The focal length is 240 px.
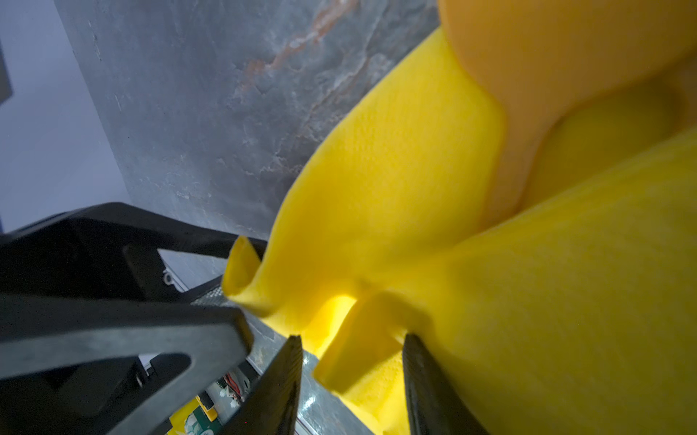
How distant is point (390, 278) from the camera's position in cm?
8.2

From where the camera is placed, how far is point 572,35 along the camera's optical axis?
4.5 cm

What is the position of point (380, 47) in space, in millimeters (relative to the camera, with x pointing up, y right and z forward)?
(42, 8, 68)

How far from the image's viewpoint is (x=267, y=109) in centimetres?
10.8

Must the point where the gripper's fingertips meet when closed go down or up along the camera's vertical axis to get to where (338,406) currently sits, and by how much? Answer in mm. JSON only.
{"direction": "down", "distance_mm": 69}

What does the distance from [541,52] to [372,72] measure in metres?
0.040

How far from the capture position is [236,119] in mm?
127

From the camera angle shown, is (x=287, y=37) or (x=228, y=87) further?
(x=228, y=87)

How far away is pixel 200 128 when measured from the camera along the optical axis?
0.157 metres

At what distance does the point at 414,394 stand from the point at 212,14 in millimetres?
164

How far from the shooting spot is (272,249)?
84 millimetres

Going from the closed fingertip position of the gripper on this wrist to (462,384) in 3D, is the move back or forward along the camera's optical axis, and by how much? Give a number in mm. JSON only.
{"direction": "back", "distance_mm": 21}

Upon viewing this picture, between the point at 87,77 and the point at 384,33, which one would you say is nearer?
the point at 384,33

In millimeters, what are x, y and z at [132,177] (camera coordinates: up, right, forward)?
(43, -320, 355)

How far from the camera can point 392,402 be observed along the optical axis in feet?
0.331

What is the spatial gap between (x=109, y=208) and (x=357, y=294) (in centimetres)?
11.7

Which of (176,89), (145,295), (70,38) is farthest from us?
(70,38)

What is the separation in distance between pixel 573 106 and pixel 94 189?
1.984 ft

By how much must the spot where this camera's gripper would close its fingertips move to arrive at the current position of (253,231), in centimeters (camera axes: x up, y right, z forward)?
(3.7, -6.2, 6.1)

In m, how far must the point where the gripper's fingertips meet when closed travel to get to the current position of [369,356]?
0.008

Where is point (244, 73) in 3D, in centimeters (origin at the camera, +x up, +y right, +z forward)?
(5.8, -4.9, 11.1)

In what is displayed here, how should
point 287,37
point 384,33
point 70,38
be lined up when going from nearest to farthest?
point 384,33 < point 287,37 < point 70,38

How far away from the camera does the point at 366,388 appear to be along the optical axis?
101 mm

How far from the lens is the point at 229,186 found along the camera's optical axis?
15.6cm

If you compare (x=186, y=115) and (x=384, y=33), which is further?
(x=186, y=115)

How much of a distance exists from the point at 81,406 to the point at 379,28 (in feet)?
0.515

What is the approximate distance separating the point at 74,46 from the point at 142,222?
1.353ft
